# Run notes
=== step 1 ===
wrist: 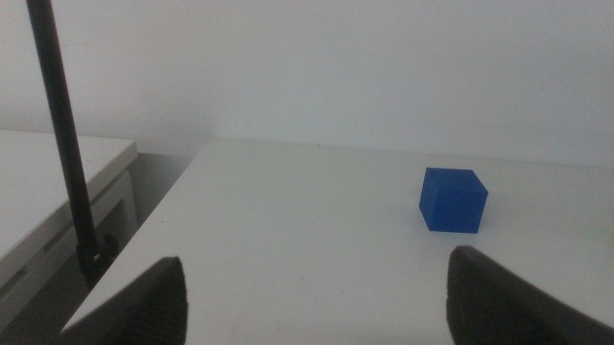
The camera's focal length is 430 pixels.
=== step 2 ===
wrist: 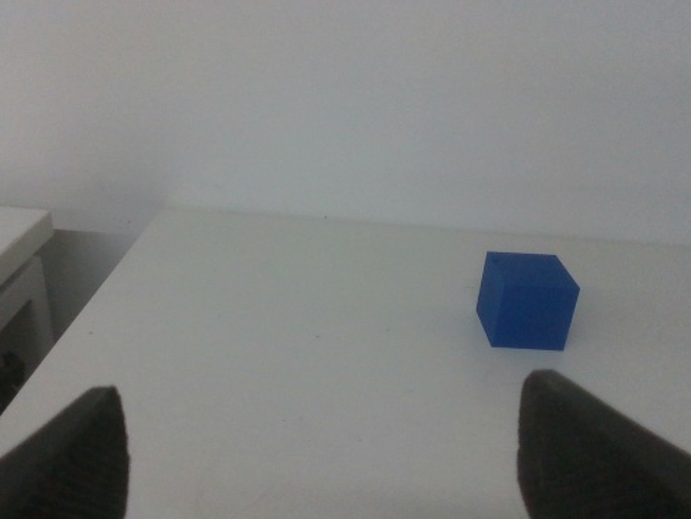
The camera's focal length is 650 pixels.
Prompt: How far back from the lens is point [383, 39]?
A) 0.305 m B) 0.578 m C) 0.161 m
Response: B

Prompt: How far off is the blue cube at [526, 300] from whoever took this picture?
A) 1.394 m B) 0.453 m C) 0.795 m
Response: B

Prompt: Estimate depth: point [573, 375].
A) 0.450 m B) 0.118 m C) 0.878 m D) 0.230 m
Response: A

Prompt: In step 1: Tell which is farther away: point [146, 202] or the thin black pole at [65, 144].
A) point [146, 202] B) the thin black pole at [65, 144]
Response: A

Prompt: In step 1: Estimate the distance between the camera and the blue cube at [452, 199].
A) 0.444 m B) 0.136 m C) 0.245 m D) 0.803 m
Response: A

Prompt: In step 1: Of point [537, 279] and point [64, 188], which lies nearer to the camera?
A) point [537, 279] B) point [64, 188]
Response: A

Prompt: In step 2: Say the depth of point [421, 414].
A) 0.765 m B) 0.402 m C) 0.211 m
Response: B

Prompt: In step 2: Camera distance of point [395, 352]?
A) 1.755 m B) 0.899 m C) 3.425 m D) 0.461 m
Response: D

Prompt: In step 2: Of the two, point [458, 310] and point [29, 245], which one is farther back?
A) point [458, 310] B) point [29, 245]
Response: B

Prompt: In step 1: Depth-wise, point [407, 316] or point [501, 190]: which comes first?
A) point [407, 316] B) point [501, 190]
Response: A

